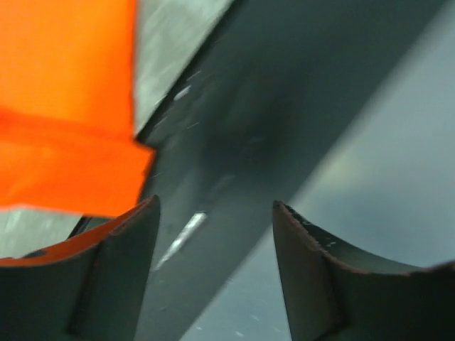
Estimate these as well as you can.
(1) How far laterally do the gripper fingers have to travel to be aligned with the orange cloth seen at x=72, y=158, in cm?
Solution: 9.9 cm to the left.
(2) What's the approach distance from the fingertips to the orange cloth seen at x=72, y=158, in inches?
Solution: About 1.7 in.
